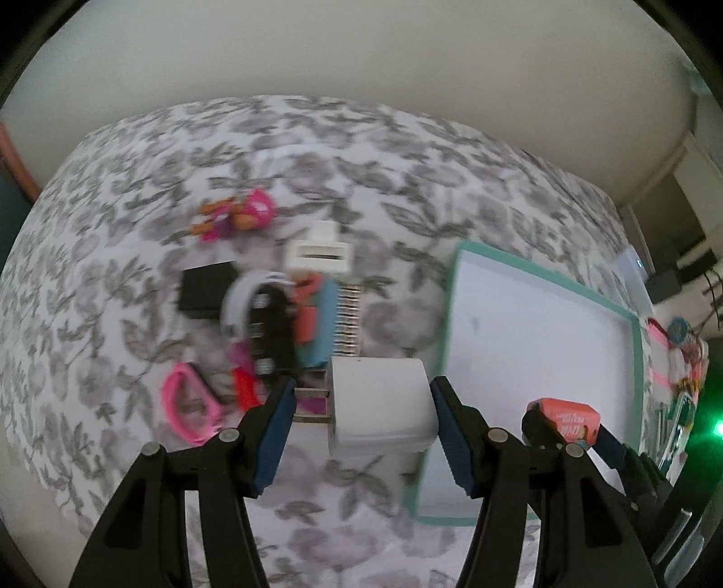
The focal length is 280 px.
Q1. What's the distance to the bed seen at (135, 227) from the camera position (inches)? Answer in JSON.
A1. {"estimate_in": 9.5}

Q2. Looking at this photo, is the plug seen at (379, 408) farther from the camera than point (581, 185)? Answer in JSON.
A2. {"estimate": false}

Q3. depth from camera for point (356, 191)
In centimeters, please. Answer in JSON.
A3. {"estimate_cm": 27.2}

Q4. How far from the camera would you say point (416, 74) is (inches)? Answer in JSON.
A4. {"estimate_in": 12.3}

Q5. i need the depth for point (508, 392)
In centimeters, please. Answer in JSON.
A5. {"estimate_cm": 21.3}

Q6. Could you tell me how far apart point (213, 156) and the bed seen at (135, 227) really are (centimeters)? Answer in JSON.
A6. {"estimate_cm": 13.6}

